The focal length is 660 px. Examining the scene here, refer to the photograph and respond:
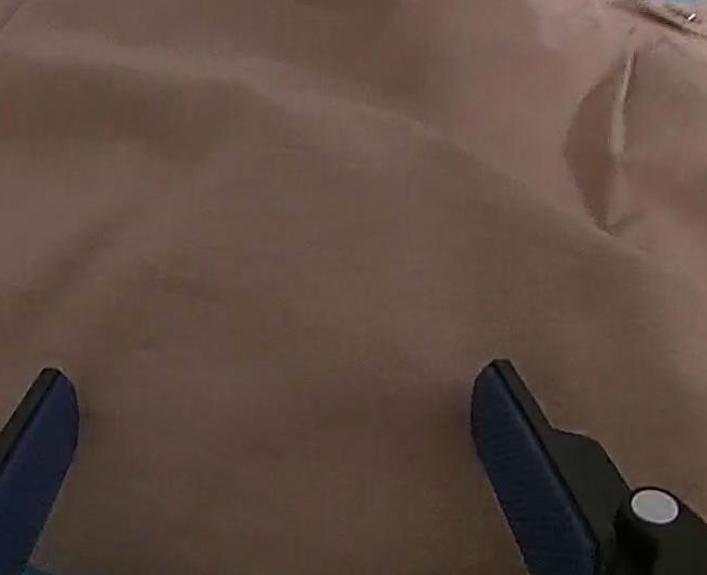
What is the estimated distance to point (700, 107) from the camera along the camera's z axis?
0.526ft

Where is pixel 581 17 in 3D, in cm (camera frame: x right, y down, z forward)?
(7.7, -8.6, 19.5)

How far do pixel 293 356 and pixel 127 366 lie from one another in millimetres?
31

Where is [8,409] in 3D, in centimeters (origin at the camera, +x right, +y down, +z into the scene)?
(-6.5, 2.5, 11.2)

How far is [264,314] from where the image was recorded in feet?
0.400

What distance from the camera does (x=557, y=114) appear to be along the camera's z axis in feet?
0.544

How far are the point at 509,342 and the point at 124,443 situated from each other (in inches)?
2.90

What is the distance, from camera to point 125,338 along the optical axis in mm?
118

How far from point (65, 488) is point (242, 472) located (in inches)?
1.30

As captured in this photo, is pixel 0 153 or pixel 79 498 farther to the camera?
pixel 0 153

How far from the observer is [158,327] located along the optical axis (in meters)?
0.120

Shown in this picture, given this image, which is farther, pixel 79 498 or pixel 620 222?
pixel 620 222

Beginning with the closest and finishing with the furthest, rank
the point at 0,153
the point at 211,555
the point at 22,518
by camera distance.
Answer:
the point at 22,518 < the point at 211,555 < the point at 0,153

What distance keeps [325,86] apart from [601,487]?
11.1 cm

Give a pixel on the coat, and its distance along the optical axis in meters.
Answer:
[270, 165], 0.134 meters

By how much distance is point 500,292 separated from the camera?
12.8cm

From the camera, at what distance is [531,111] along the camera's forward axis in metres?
0.164

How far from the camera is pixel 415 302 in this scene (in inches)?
4.94
